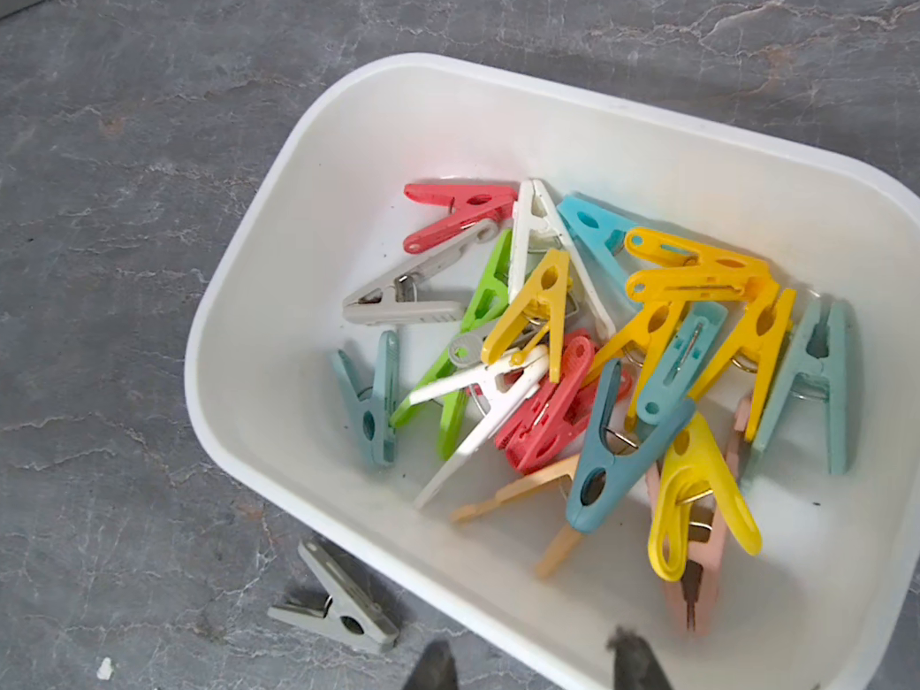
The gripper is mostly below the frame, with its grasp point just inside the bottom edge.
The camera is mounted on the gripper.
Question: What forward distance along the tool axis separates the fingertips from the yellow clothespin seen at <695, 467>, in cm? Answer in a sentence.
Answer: To be level with the yellow clothespin seen at <695, 467>, the gripper must still advance 10.2 centimetres.

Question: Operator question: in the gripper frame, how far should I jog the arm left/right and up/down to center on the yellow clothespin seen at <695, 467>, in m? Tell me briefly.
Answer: Move 0.058 metres to the right and 0.039 metres down.

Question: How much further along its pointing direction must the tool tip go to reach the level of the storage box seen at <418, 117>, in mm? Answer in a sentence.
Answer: Only counting the approach direction, the storage box seen at <418, 117> is forward of the fingertip plane by 203 millimetres.

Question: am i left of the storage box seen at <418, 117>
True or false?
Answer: false

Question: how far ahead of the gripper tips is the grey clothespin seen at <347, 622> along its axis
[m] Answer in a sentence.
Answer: To be level with the grey clothespin seen at <347, 622>, the gripper must still advance 0.104 metres.

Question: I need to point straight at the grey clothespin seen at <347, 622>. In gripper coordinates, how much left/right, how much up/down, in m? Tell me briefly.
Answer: Move 0.071 metres to the left and 0.113 metres down.

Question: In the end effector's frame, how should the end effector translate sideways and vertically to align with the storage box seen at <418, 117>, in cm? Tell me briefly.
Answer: Move 4.6 centimetres to the left and 5.3 centimetres up.

